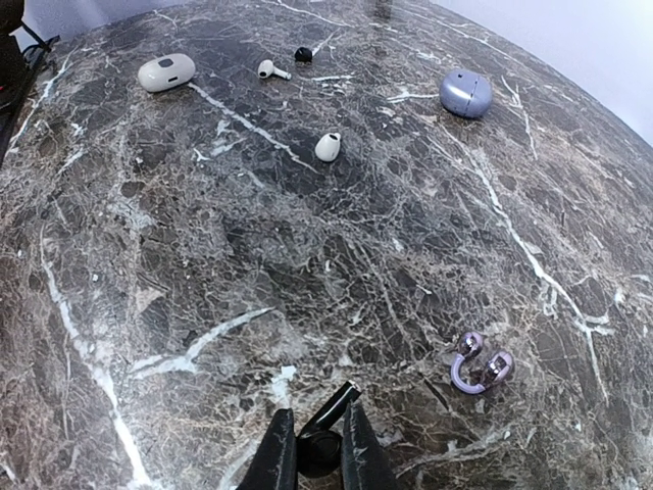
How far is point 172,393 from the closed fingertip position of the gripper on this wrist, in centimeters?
7.3

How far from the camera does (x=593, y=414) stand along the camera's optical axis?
0.411ft

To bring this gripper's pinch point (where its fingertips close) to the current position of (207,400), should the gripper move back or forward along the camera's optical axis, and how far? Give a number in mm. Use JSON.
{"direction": "forward", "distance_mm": 37}

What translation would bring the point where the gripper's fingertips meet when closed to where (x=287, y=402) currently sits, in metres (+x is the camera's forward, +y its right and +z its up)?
(0.039, -0.012, -0.012)

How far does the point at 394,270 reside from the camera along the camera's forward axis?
175 mm

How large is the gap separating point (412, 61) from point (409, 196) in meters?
0.221

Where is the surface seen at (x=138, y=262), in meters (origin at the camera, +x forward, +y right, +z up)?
(0.169, -0.095, -0.009)

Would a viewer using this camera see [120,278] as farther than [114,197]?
No

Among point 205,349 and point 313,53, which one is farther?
point 313,53

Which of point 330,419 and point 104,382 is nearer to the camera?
point 330,419

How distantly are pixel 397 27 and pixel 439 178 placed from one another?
1.084 ft

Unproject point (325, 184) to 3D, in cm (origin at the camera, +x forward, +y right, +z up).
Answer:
(20.9, 0.6, 3.7)

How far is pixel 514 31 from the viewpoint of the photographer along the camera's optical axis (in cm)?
45.9

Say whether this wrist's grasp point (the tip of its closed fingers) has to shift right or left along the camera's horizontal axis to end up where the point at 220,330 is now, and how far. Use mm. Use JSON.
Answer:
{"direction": "left", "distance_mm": 44}

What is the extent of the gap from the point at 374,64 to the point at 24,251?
1.139 ft

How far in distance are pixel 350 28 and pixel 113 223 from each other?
1.259 ft

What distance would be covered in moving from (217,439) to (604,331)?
214 millimetres

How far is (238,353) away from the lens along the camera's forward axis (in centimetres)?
14.5

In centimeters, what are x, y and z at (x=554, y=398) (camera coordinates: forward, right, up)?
(13.2, 11.6, -7.4)

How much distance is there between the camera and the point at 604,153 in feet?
0.884

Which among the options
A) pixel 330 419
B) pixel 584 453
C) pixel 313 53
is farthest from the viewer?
pixel 313 53

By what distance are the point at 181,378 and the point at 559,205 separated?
0.264 meters

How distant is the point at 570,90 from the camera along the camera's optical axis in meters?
0.360

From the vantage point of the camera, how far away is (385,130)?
249 millimetres

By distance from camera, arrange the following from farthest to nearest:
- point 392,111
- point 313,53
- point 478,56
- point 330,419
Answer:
point 478,56, point 313,53, point 392,111, point 330,419

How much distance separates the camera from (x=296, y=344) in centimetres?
14.9

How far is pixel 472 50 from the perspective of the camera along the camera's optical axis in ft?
1.282
